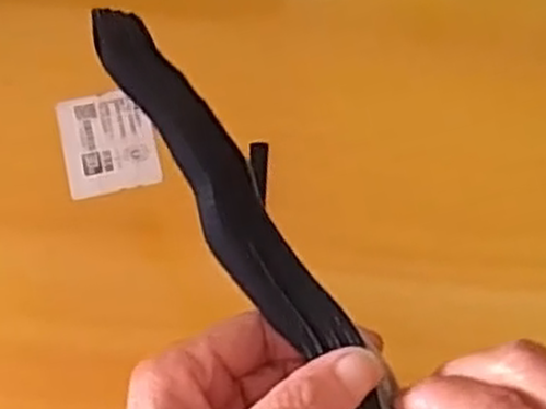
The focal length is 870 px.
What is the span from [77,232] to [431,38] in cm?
23.4

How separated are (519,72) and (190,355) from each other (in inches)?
11.80

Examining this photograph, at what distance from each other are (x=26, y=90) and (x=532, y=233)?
278mm

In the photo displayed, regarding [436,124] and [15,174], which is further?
[436,124]

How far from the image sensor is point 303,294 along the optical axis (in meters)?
0.289

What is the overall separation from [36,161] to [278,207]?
0.130 meters

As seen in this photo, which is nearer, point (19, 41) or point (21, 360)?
point (21, 360)

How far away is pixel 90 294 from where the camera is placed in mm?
436

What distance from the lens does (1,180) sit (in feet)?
1.457

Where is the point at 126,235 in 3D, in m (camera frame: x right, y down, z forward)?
(-0.076, 0.016, 0.445)

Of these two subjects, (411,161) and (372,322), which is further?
(411,161)

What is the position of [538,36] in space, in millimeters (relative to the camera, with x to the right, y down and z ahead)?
(151, -97, 513)

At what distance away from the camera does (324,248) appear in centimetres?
45.4

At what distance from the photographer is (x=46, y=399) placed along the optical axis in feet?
1.375

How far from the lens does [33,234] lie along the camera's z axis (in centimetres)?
43.7

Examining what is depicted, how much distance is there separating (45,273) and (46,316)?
0.021m

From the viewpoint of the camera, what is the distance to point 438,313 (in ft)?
1.458

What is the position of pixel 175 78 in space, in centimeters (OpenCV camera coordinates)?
(-3.8, -5.0, 34.0)

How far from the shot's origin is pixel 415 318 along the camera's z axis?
442 mm

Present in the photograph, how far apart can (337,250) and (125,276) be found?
0.109 m

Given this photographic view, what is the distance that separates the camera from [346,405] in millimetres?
266
